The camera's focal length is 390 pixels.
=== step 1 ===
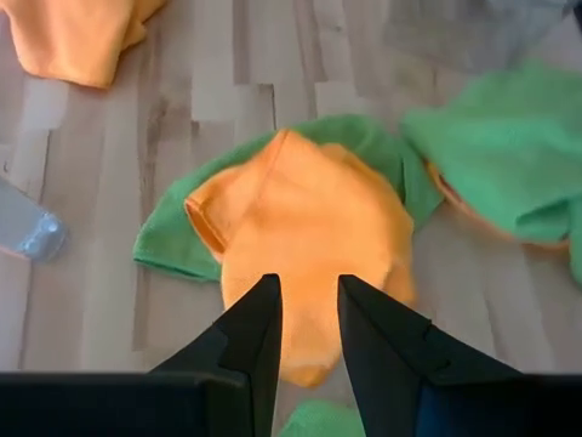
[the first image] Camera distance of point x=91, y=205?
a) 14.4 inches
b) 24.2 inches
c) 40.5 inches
a)
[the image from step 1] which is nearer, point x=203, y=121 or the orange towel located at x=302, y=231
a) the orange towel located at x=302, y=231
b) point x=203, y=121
a)
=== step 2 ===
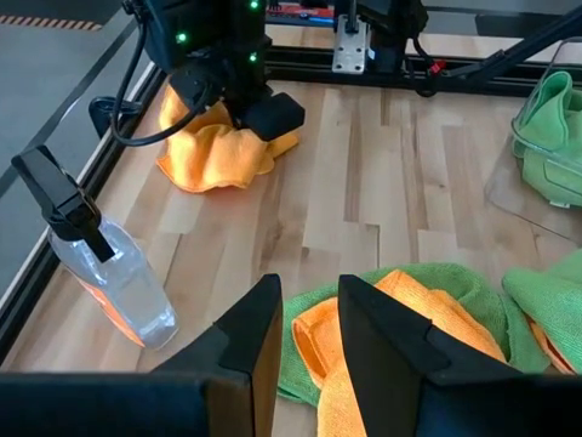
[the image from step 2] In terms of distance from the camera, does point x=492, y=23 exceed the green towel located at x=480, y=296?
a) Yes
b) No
a)
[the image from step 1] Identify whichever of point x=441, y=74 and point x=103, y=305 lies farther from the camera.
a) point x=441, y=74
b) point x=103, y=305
a)
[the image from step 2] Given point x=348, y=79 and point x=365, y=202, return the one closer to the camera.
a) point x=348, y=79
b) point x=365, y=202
b)
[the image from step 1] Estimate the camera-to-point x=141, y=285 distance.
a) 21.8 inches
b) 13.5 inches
b)
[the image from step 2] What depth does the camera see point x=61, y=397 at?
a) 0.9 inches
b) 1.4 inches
b)
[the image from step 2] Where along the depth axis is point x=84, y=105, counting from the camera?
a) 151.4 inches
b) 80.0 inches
b)
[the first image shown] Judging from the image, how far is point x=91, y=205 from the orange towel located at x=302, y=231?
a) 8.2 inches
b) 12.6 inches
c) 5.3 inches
a)
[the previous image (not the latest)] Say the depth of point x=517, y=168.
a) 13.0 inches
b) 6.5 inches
a)
